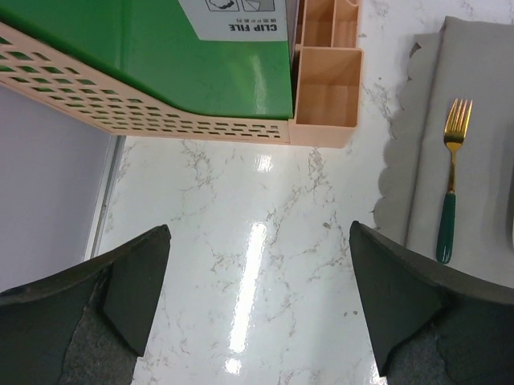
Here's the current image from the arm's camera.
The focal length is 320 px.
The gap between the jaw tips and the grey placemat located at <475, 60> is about 389 millimeters.
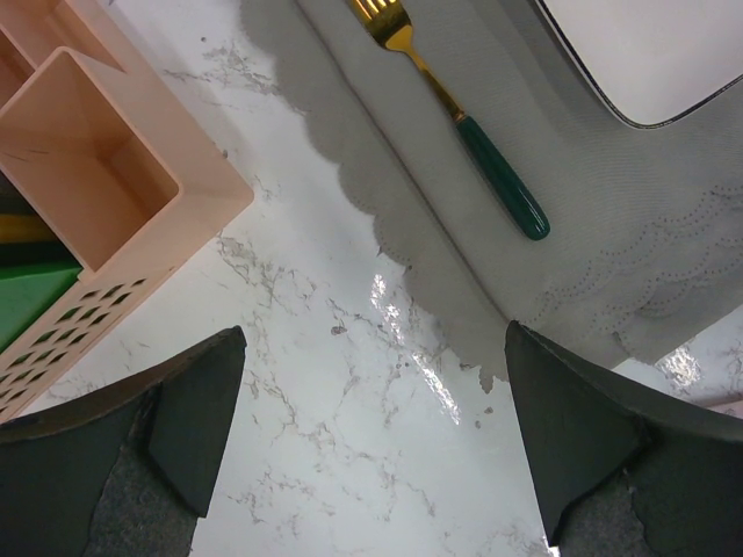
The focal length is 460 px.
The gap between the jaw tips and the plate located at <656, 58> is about 215 millimeters.
